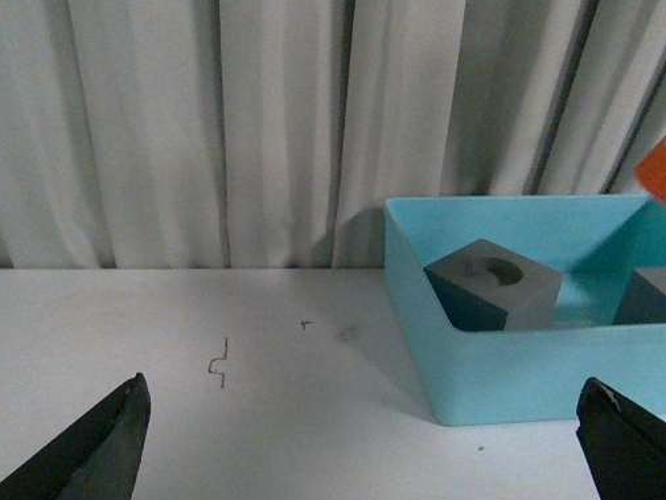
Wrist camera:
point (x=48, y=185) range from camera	0.54 m.
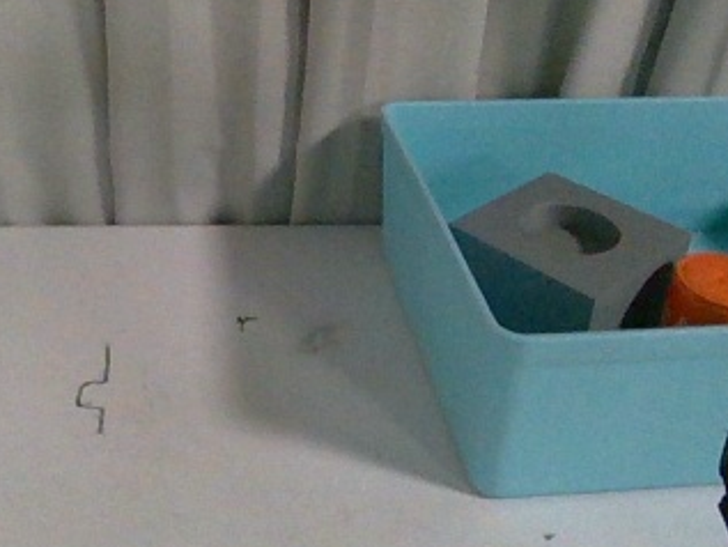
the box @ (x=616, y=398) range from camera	0.41 m.
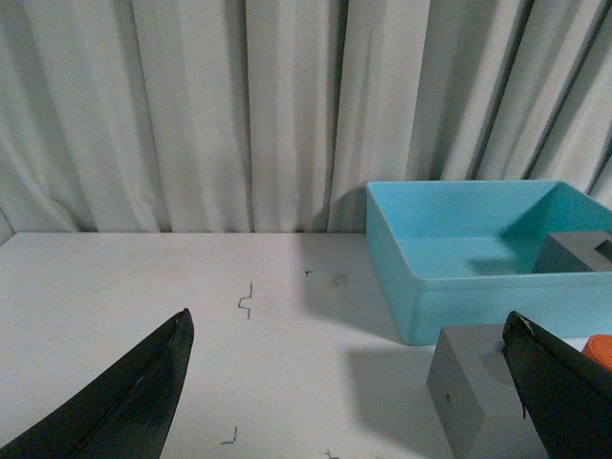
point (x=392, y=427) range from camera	0.35 m.
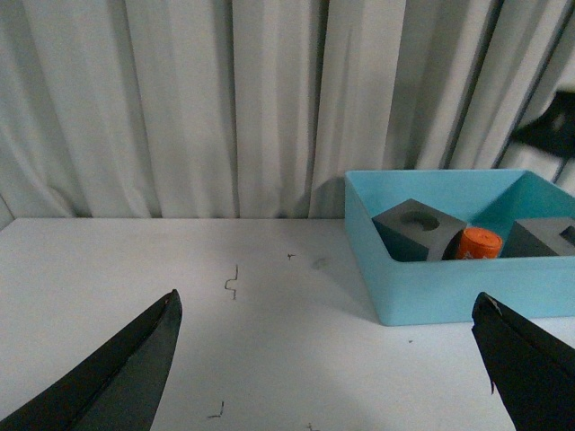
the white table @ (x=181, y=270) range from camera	0.51 m.
